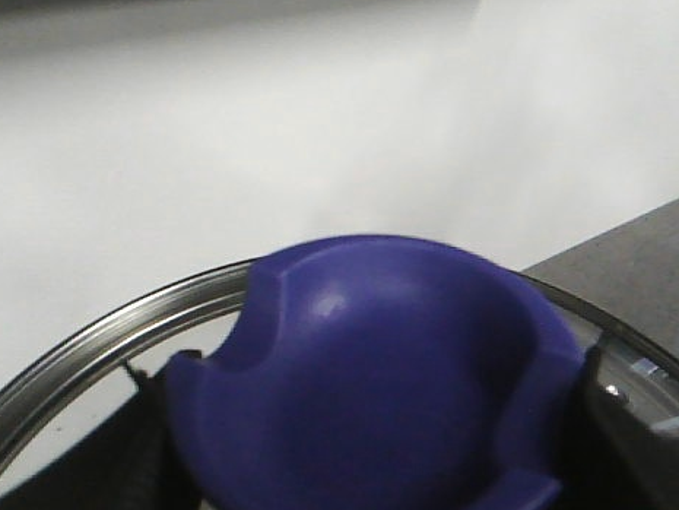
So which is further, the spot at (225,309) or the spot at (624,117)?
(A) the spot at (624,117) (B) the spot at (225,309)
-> A
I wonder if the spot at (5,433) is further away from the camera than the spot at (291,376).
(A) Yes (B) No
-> A
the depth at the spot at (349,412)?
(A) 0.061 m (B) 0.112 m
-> B
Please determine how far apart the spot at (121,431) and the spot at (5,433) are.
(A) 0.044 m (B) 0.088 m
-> B
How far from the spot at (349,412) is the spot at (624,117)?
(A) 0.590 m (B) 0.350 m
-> A
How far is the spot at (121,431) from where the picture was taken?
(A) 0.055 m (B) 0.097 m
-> B
